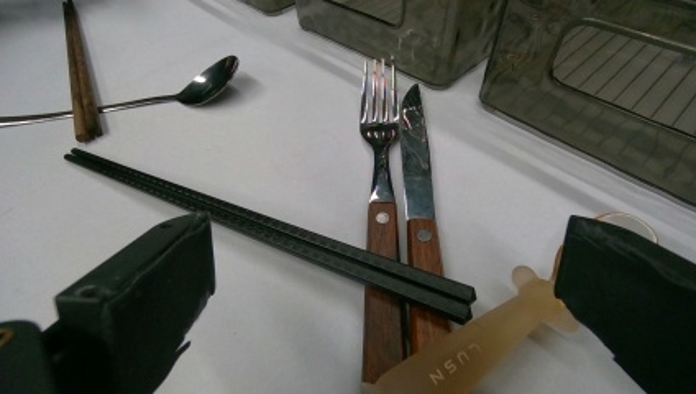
Is it pixel <613, 94> or the black chopsticks at <271, 229> that's closer to the camera?

Between pixel <613, 94> and the black chopsticks at <271, 229>, the one that comes first in depth is the black chopsticks at <271, 229>.

between pixel <306, 66> and pixel <644, 18> which is further from camera

Between pixel <306, 66> and pixel <644, 18>, the greater distance from the camera belongs to pixel <306, 66>.

which one closer to camera, pixel <268, 335> or pixel <324, 206>?

Looking at pixel <268, 335> and pixel <324, 206>, the camera sits closer to pixel <268, 335>.

